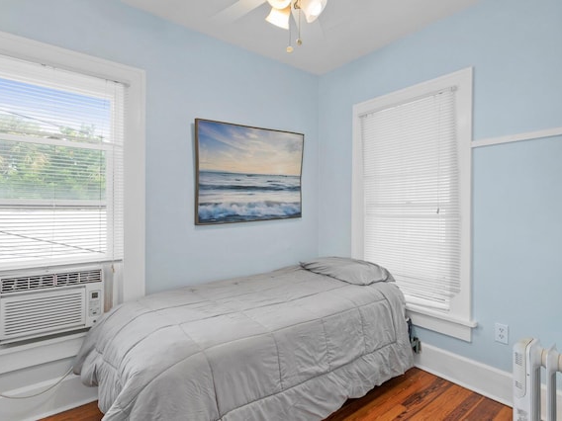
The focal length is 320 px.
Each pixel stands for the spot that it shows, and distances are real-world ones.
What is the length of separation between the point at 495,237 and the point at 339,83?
79.1 inches

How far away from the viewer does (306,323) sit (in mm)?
1794

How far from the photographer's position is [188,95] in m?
2.54

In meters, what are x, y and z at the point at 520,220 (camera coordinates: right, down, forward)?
(1.52, 0.07, 1.96)

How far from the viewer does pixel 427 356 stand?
2.45 m

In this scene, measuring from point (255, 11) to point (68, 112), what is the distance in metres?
1.43

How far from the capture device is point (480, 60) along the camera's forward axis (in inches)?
84.2

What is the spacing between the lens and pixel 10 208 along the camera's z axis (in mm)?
1935

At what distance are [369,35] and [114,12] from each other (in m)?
1.87

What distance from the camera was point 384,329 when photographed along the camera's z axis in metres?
2.17

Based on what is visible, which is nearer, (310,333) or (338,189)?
(310,333)

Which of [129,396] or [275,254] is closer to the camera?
[129,396]

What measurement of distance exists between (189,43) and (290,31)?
793 millimetres

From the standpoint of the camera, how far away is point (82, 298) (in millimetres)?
2075

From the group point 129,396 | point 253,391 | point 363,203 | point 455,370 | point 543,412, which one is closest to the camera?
point 129,396

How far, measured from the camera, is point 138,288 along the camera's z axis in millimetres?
2289

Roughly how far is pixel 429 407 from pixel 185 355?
5.29 feet

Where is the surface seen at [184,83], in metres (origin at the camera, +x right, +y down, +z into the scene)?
(-0.74, -0.99, 2.52)

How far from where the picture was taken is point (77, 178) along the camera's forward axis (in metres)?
2.13

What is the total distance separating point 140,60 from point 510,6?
2500mm

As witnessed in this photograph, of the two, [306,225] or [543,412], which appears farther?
[306,225]

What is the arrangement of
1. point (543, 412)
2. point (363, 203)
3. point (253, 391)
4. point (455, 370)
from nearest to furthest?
1. point (253, 391)
2. point (543, 412)
3. point (455, 370)
4. point (363, 203)

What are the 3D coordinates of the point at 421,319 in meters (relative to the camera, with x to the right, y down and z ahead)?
(1.12, 0.87, 2.49)
